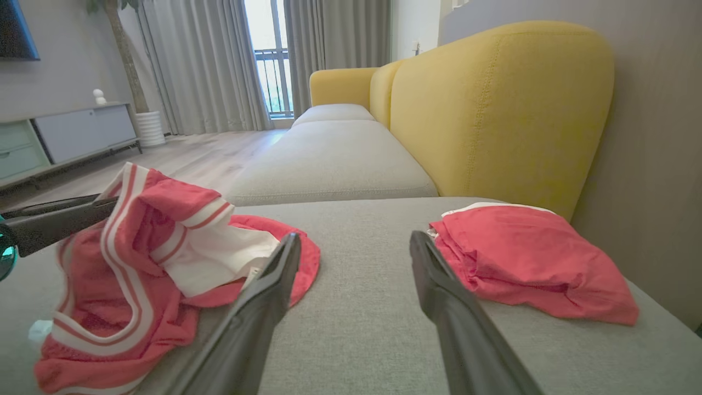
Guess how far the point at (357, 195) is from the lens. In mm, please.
667 millimeters

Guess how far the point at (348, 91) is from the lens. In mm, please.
2652 millimeters

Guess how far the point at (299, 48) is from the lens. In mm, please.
3266 millimeters

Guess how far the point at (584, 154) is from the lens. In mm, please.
581 millimeters

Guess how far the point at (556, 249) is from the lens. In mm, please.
285 millimeters

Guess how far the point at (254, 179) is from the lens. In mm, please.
709 millimeters

